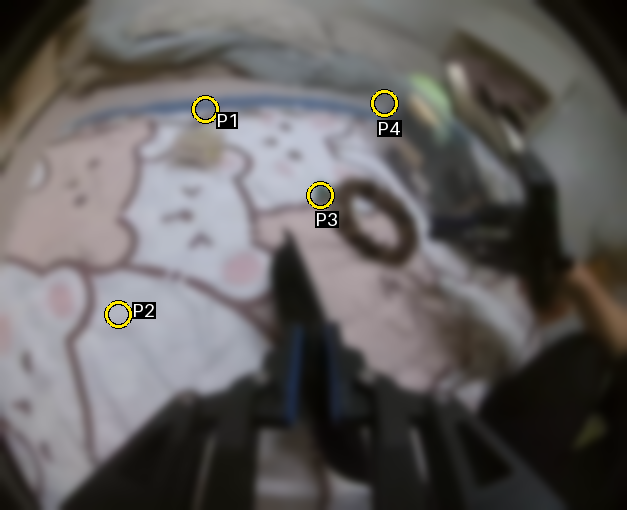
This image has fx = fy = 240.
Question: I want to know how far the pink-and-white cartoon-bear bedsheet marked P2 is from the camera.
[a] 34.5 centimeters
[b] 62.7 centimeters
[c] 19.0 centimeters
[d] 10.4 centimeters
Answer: [c]

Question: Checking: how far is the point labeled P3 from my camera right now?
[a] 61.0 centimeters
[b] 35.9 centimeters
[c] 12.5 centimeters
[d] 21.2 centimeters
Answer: [b]

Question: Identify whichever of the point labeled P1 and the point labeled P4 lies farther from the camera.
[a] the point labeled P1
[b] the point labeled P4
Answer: [b]

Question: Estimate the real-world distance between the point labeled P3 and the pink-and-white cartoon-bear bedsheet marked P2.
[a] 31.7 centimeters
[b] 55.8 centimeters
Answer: [a]

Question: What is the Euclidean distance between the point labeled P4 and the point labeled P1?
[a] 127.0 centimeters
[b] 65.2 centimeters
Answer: [b]

